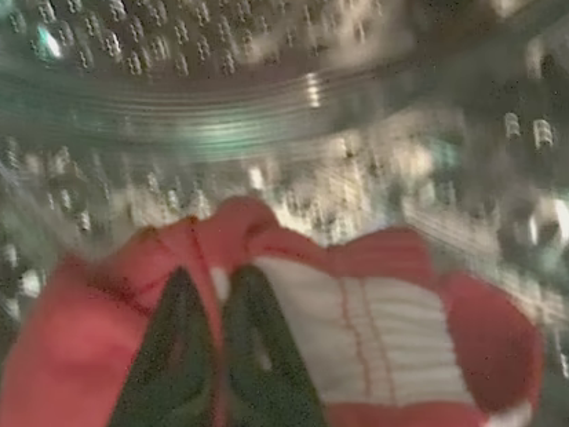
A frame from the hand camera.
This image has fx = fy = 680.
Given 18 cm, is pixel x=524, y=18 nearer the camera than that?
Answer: No
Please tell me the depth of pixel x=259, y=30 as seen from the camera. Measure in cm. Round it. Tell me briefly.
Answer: I'd estimate 37 cm.
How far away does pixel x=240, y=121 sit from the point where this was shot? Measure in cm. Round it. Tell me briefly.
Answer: About 39 cm.
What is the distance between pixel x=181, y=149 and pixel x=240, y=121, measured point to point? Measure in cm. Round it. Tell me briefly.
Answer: Around 4 cm.
